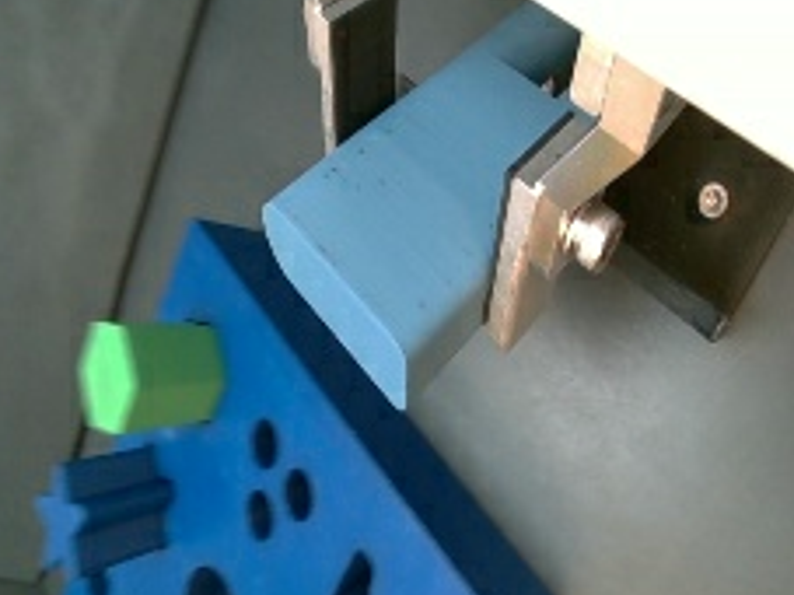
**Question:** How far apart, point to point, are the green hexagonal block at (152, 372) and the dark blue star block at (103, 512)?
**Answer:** distance from the green hexagonal block at (152, 372) to the dark blue star block at (103, 512) is roughly 6.8 cm

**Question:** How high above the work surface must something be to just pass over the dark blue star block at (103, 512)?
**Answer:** The top of the dark blue star block at (103, 512) is 10.0 cm above the work surface.

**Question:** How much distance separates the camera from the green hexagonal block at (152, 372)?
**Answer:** From where the picture was taken, the green hexagonal block at (152, 372) is about 24.4 cm away.

